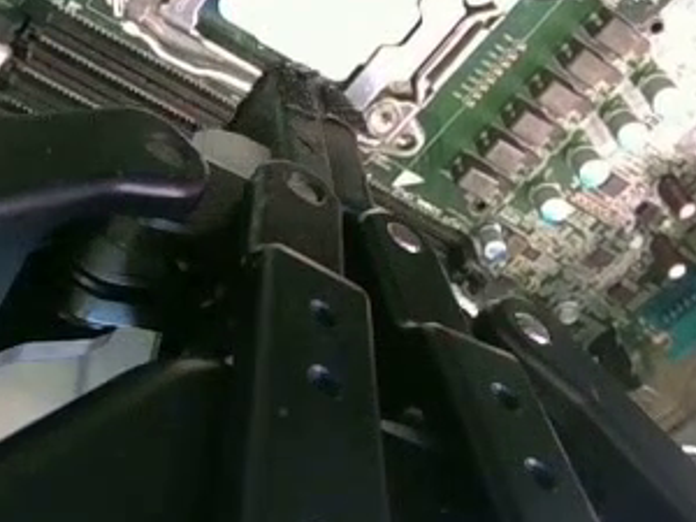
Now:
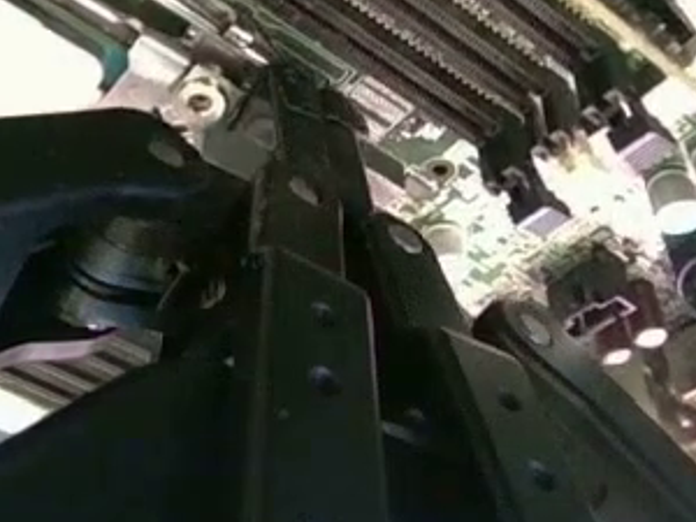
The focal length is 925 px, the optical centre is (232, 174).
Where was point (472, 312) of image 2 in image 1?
[671, 154]
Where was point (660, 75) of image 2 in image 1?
out of view
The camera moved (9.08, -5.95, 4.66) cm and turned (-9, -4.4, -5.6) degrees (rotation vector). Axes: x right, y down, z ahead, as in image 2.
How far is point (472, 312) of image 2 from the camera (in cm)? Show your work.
Same point in image 1: (671, 154)
Lens distortion: small
Corrected for the turn = (671, 154) rotated by (9, 4.4, 5.6) degrees = (775, 53)
Disparity in x = 775 − 472 = 303 px
Pixels from centre = 775 − 232 = 543 px
Depth = (focal length × move right − pixels from centre × move ahead) ÷ disparity = (925 × 9.08 − 543 × 4.66) ÷ 303 = (8399 − 2530.38) ÷ 303 = 5868.62 ÷ 303 = 19.4 cm
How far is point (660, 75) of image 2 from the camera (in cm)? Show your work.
Same point in image 1: out of view, so can't triangulate
Depth ≈ 13.2 cm
